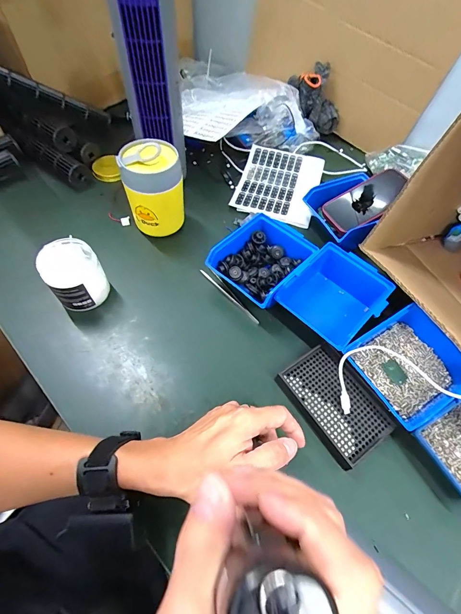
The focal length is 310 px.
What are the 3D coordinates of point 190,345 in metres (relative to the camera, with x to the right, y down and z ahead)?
(-0.058, 0.056, 0.446)

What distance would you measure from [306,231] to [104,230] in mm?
377

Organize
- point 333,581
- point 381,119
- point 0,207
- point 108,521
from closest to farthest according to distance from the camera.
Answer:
point 333,581, point 108,521, point 0,207, point 381,119

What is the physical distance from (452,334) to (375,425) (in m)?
0.145

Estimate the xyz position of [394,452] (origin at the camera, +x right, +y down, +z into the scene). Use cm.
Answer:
(20.4, 18.0, 38.0)

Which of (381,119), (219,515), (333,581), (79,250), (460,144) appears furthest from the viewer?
(381,119)

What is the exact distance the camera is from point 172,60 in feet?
1.567

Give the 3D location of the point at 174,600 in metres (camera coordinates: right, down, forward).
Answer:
(-0.023, 0.118, 0.123)

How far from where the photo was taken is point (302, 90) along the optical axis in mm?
685

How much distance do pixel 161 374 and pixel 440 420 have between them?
370 mm

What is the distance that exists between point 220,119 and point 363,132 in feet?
1.191

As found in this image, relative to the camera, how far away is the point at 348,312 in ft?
1.583

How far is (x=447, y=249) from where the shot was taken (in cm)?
52.4

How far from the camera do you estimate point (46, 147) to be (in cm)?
62.7

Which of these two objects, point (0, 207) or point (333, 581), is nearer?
point (333, 581)

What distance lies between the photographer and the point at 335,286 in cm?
51.1

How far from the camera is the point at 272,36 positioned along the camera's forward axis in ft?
2.381

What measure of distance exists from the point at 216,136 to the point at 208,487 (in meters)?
0.603

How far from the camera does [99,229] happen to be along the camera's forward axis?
571 millimetres

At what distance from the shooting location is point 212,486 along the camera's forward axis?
13.3cm

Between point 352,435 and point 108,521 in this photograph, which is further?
point 352,435

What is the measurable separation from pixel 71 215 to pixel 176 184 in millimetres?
242

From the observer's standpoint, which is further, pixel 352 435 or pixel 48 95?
pixel 48 95
